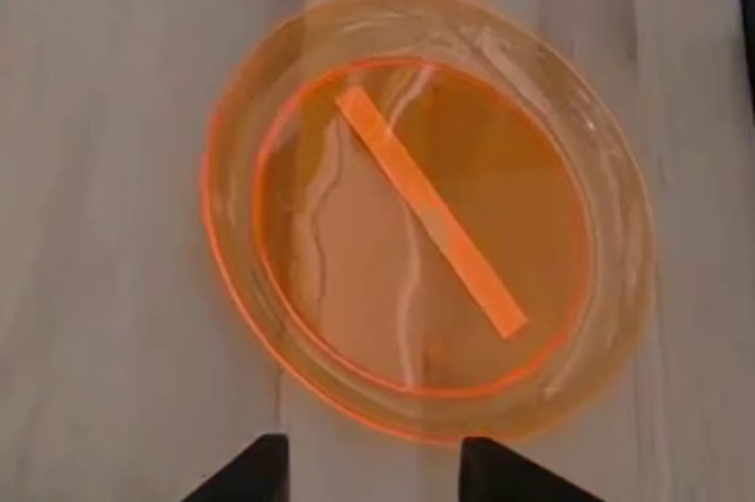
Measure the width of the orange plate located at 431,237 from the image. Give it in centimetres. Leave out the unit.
15.9
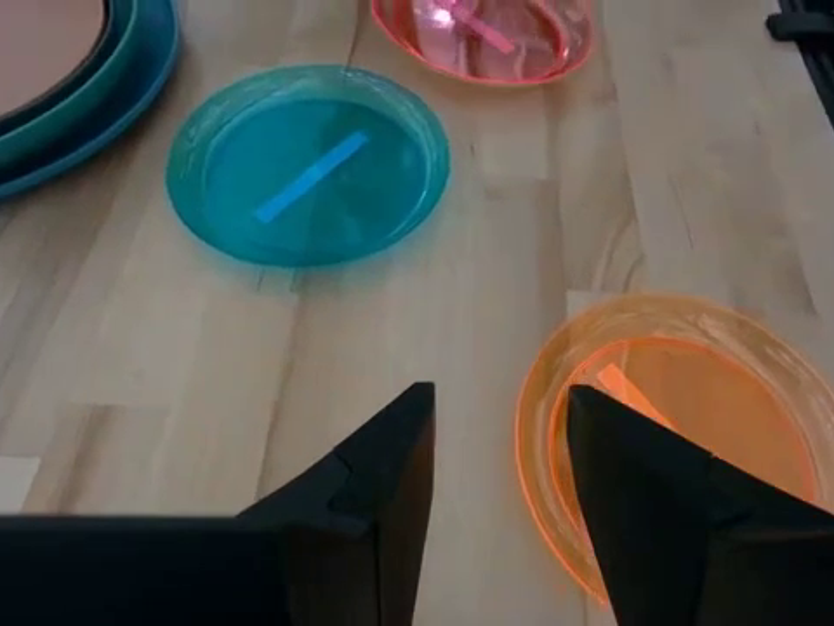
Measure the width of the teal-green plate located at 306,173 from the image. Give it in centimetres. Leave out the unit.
15.7
